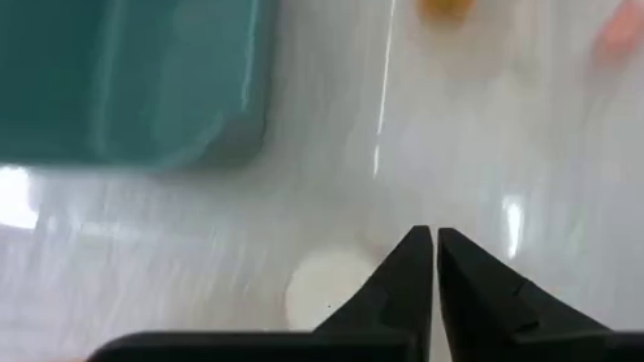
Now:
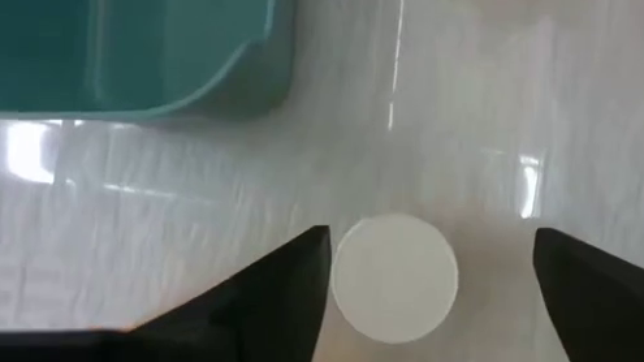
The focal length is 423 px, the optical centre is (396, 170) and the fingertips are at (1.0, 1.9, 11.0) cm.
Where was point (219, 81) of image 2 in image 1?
[203, 144]
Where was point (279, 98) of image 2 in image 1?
[253, 153]
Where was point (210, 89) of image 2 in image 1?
[195, 150]
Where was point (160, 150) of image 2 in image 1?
[150, 197]
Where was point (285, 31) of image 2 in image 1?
[261, 101]
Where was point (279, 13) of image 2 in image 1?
[253, 91]
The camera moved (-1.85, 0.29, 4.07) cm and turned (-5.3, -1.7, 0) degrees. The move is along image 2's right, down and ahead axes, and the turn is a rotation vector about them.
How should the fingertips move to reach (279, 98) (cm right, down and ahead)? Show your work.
Same point in image 1: (253, 153)
Lens distortion: small
With the camera's turn undone = (253, 153) rotated by (5.3, 1.7, 0) degrees = (266, 114)
Disparity in y = 114 - 98 = 16 px
Pixels from centre = 114 - 170 = -56 px
Depth = (focal length * move down - pixels from centre * move ahead) / disparity = (423 * 0.29 - (-56) * 4.07) / 16 = (122.67 - (-227.92)) / 16 = 350.59 / 16 = 21.9 cm
Right of the camera = (x - centre x) * depth / focal length = (279 - 396) * 21.9 / 423 = -6.1 cm
Down from the camera = (y - centre y) * depth / focal length = (98 - 170) * 21.9 / 423 = -3.7 cm
From the fingertips = (right, down, depth) - fingertips = (-6.1, -3.7, 21.9) - (1.0, 1.9, 11.0) = (-7.1, -5.6, 10.9) cm
Would closing now pinch that exact spot? no
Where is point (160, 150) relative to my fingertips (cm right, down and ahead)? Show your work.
Same point in image 1: (150, 197)
Lens distortion: small
With the camera's turn undone = (150, 197) rotated by (5.3, 1.7, 0) degrees = (167, 158)
Disparity in y = 158 - 150 = 8 px, too small to triangulate
Depth by eye ≈ 23.3 cm
Right of the camera = (x - centre x) * depth / focal length = (160 - 396) * 23.3 / 423 = -13.0 cm
Down from the camera = (y - centre y) * depth / focal length = (150 - 170) * 23.3 / 423 = -1.1 cm
From the fingertips = (right, down, depth) - fingertips = (-13.0, -1.1, 23.3) - (1.0, 1.9, 11.0) = (-14.0, -3.0, 12.3) cm
Would closing now pinch that exact spot? no
